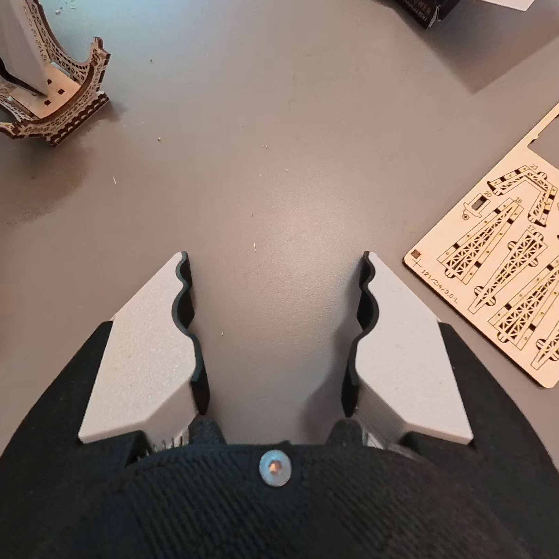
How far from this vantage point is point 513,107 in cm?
17.7

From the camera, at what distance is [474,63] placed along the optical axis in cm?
18.6

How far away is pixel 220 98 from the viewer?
0.179 metres

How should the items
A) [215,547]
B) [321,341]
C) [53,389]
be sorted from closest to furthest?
[215,547], [53,389], [321,341]

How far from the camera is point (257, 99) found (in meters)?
0.179

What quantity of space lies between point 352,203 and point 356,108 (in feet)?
0.224

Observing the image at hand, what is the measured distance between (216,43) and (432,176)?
6.78 inches

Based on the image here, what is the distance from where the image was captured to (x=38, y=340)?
0.464 ft

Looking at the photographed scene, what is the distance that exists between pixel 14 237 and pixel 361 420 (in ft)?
0.658

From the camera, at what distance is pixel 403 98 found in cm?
17.9

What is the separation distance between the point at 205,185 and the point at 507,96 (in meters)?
0.202

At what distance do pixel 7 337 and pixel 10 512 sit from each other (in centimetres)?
13.4

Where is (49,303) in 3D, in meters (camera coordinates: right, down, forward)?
(-0.123, 0.013, 0.146)

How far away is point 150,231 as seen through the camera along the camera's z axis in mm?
157

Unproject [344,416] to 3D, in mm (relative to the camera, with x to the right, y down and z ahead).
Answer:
(31, 65, 134)

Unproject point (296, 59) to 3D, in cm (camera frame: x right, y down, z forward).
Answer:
(1.1, -15.1, 18.6)

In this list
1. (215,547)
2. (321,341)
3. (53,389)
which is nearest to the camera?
(215,547)

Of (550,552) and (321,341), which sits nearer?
(550,552)

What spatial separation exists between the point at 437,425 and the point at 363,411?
0.055 ft

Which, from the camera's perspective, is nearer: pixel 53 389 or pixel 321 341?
pixel 53 389

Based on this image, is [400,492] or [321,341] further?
[321,341]

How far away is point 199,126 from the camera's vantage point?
173 mm

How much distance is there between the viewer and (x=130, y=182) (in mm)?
164
